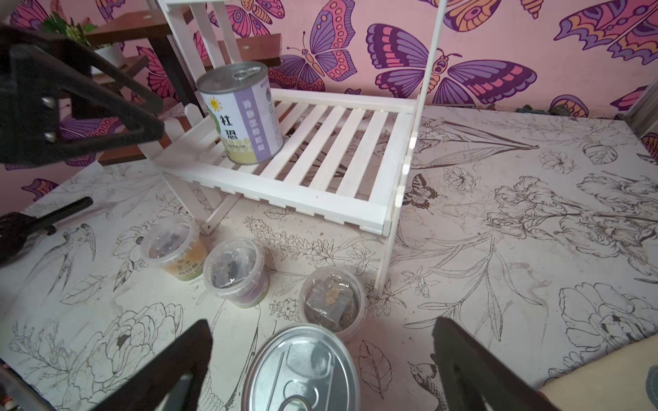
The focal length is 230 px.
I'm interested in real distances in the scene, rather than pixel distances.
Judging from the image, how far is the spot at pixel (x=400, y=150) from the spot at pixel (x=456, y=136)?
30.4 centimeters
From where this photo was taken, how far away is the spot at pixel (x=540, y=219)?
34.0 centimeters
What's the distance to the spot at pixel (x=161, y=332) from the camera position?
29.5 centimeters
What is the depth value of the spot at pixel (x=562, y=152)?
42.1 centimeters
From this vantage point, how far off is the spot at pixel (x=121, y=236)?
40.8 centimeters
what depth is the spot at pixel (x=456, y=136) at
48.7 centimeters
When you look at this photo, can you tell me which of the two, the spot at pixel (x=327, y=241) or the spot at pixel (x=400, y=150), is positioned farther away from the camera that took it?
the spot at pixel (x=327, y=241)
